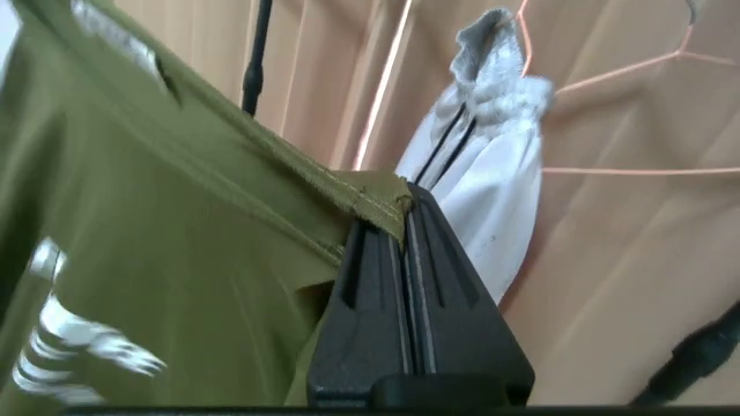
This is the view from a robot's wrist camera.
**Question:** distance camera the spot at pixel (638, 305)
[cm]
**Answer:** 52.6 centimetres

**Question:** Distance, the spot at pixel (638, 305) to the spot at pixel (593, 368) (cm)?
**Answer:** 13.5 centimetres

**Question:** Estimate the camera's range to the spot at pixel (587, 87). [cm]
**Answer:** 48.5 centimetres

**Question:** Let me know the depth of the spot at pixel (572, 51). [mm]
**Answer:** 480 millimetres

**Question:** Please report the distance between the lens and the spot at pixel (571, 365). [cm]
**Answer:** 61.0 centimetres

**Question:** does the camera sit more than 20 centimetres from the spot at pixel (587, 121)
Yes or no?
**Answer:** yes

